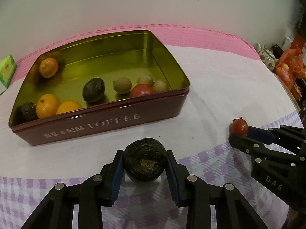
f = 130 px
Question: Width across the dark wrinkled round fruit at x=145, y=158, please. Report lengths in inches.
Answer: 1.5 inches

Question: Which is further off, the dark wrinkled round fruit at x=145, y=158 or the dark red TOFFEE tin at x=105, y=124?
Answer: the dark red TOFFEE tin

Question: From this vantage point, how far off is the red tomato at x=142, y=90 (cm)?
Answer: 15.7 centimetres

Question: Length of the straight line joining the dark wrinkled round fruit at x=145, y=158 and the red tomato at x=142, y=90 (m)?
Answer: 0.086 metres

